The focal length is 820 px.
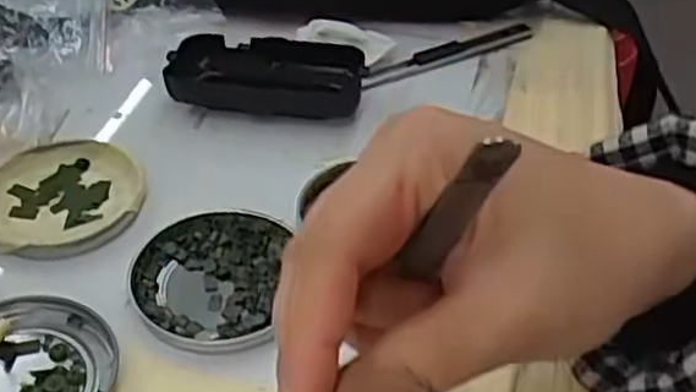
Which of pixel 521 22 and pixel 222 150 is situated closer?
pixel 222 150

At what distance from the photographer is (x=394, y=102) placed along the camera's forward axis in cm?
48.9

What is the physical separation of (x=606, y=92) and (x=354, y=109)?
15.6 centimetres

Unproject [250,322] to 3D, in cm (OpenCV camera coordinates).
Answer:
(-4.1, 5.3, 34.0)

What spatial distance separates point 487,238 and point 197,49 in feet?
1.043

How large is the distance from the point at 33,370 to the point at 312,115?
204mm

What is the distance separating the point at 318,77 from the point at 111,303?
19.5 centimetres

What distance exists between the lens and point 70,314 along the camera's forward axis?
0.340 meters

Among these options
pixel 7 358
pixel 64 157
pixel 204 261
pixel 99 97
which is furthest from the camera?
pixel 99 97

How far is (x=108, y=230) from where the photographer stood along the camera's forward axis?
379 mm

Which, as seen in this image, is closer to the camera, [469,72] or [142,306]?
[142,306]

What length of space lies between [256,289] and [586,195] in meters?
0.168

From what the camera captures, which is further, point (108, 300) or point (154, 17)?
point (154, 17)

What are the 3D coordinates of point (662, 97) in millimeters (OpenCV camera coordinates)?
(214, -68, 575)

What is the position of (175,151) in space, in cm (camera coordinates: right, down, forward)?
(-10.0, -2.6, 46.5)

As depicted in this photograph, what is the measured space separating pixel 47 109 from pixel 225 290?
0.170 metres

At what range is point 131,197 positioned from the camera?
0.397 meters

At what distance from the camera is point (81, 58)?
489 mm

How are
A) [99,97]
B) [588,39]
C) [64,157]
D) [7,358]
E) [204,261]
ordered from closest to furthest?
[7,358] → [204,261] → [64,157] → [99,97] → [588,39]

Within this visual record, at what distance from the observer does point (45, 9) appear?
49.5 cm

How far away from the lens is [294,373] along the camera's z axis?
0.189 metres

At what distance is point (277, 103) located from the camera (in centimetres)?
44.8

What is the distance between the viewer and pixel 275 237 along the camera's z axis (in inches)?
14.72
